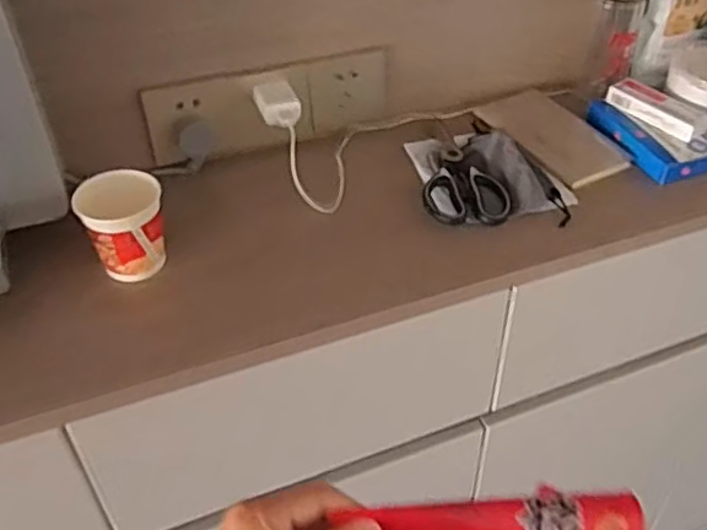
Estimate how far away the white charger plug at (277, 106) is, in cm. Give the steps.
Edge pixels: (254, 103), (301, 103)
Real span ≈ 4.8 cm
Apparent span = 301 - 254 = 47 px
Focal length ≈ 740 px
Depth = focal length × real span / apparent span = 740 × 4.8 / 47 = 75.6 cm
